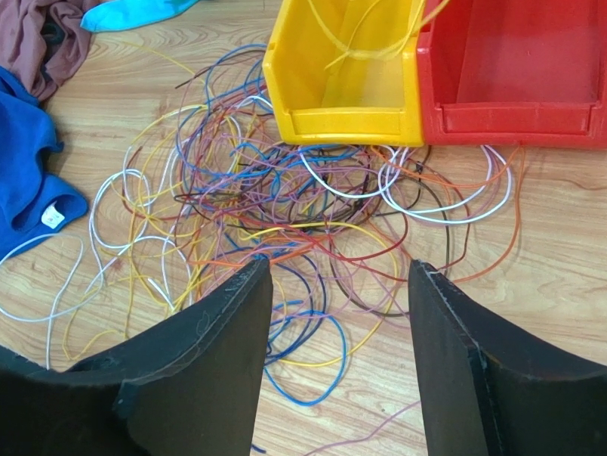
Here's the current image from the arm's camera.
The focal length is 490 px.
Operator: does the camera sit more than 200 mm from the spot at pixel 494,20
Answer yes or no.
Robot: yes
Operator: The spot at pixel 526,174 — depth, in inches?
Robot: I'd say 13.0 in.
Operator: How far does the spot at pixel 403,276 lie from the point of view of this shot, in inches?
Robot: Close to 13.8 in.
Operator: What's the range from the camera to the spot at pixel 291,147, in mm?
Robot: The depth is 430 mm.
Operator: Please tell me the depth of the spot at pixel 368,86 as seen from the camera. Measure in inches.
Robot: About 16.3 in.
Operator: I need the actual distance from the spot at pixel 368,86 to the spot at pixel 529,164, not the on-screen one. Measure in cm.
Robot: Just about 15.4 cm.
